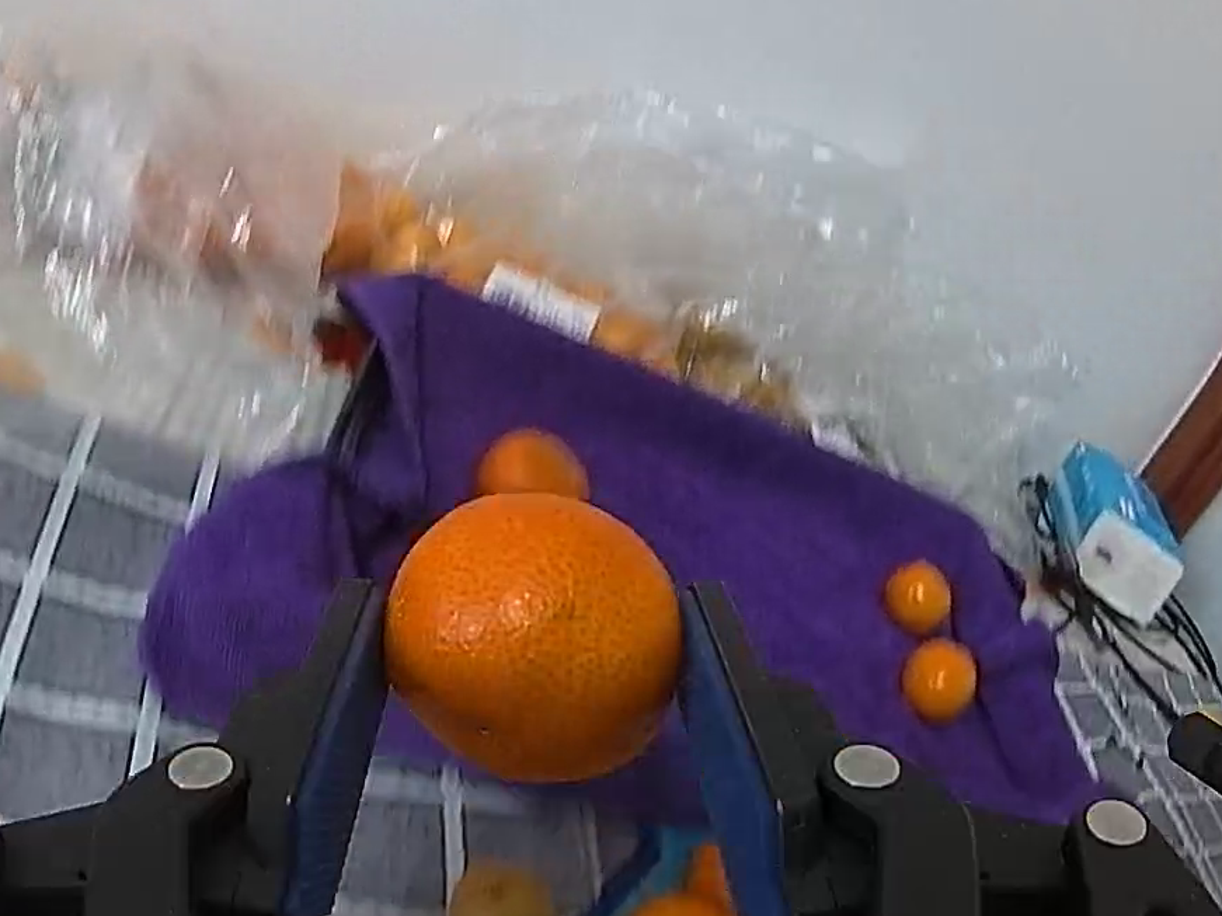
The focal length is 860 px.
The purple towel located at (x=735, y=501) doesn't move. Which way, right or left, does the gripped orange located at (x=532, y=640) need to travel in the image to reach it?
right
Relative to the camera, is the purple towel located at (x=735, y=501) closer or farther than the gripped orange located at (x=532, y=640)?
farther
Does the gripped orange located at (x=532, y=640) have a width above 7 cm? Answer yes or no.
no
